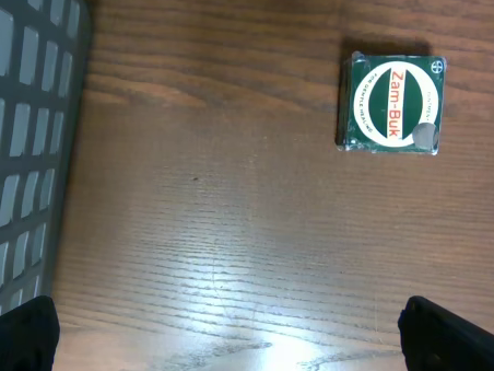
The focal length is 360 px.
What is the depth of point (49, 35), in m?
0.196
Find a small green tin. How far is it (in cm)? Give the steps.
Location: (391, 92)
Edges: (388, 151), (394, 56)
Span in the image = √((394 − 388)² + (151 − 56)²) = 95 px
Real span ≈ 6.2 cm
Depth = focal length × real span ÷ span in the image = 360 × 6.2 ÷ 95 = 23.5 cm
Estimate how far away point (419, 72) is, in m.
0.230
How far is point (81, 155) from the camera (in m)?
0.274
